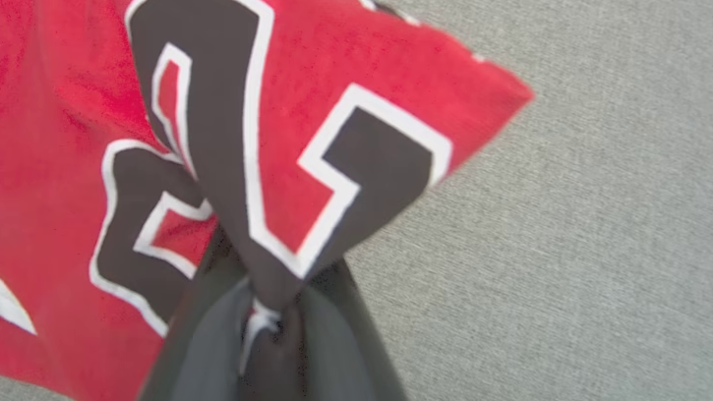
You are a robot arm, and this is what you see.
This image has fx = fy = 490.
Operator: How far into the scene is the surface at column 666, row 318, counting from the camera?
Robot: roughly 251 millimetres
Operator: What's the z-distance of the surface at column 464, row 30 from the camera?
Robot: roughly 250 millimetres
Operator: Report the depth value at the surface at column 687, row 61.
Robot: roughly 281 millimetres
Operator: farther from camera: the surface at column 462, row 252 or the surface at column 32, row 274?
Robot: the surface at column 462, row 252
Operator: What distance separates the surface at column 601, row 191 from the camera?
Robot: roughly 252 millimetres
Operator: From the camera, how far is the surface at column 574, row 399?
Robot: roughly 234 millimetres
